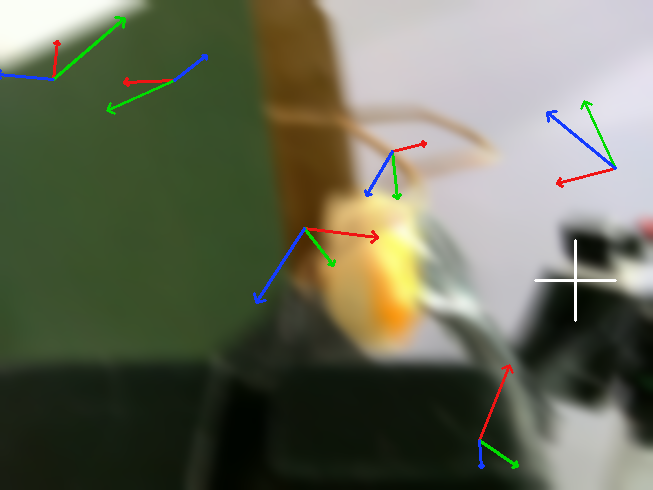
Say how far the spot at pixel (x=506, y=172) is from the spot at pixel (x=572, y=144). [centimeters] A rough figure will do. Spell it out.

eleven centimetres

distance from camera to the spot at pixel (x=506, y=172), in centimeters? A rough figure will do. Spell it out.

seventy-three centimetres

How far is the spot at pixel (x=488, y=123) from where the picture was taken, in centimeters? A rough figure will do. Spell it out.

seventy-three centimetres

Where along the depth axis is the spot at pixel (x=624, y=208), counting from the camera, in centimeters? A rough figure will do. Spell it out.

sixty-six centimetres

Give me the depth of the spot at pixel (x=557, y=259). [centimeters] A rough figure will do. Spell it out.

seventy-one centimetres

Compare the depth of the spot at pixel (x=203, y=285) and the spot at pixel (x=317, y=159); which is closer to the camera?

the spot at pixel (x=203, y=285)

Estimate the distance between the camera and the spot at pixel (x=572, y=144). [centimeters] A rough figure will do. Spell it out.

sixty-eight centimetres

